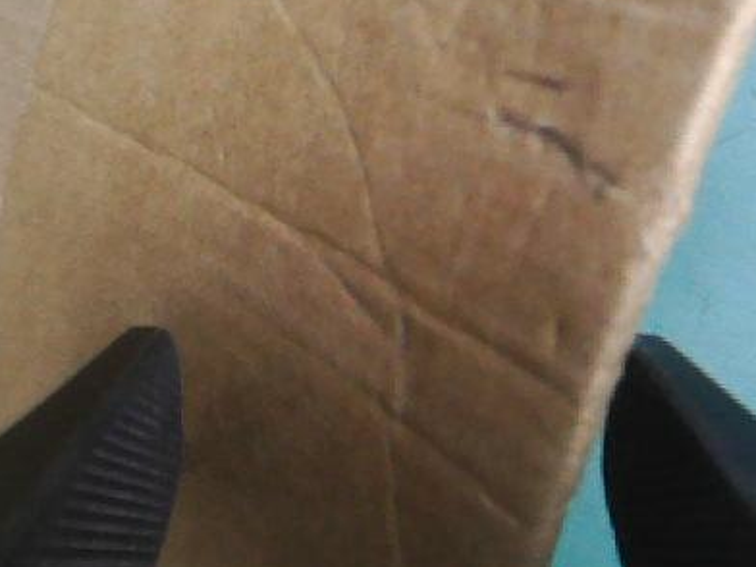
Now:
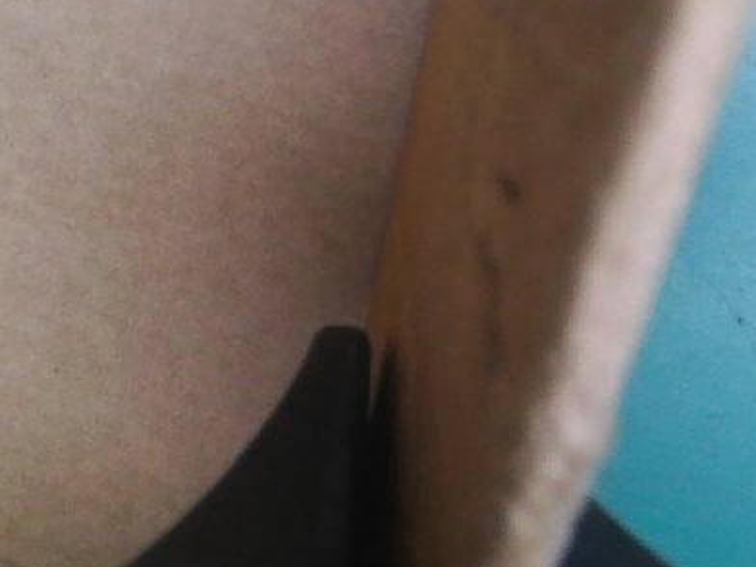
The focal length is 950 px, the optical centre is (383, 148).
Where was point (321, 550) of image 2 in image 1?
on the gripper
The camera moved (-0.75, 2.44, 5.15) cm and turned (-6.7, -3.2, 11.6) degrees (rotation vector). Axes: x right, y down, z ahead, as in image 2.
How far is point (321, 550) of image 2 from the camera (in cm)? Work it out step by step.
In image 1: it moves with the camera, so can't triangulate
Estimated depth ≈ 7.2 cm
